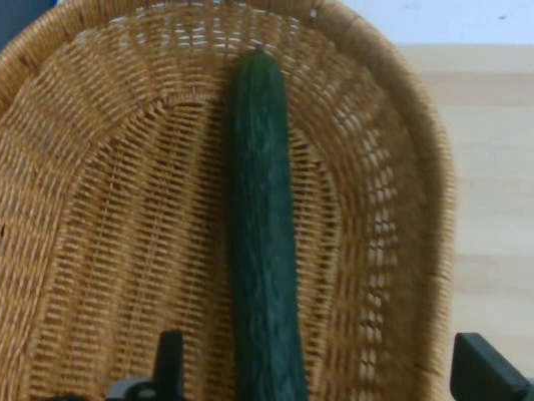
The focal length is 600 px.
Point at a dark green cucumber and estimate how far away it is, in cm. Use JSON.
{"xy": [270, 368], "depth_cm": 30.1}
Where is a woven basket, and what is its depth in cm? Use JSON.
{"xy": [71, 241], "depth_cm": 36.9}
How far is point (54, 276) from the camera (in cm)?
36.2
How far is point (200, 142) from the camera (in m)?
0.381
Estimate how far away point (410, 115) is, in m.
0.316
